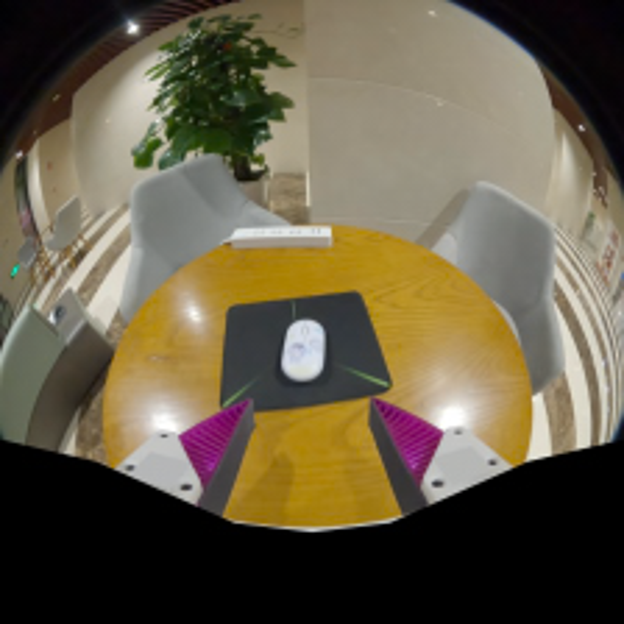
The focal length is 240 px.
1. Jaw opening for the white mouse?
about 5.9 centimetres
